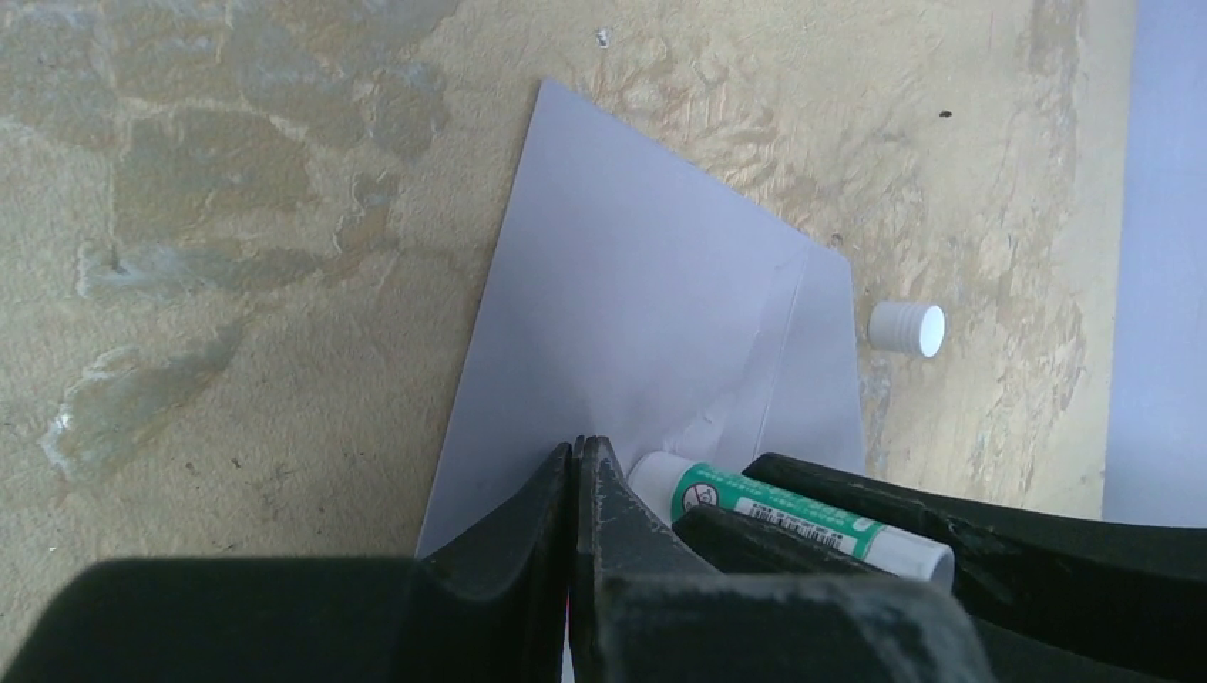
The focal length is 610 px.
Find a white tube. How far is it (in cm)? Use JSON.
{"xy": [907, 326], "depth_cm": 22.7}
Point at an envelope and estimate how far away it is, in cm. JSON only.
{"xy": [663, 340], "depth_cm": 16.8}
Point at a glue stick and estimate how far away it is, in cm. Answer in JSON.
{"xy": [676, 484], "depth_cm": 15.4}
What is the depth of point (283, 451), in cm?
11.3
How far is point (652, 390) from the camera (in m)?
0.17
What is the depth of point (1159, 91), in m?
0.42
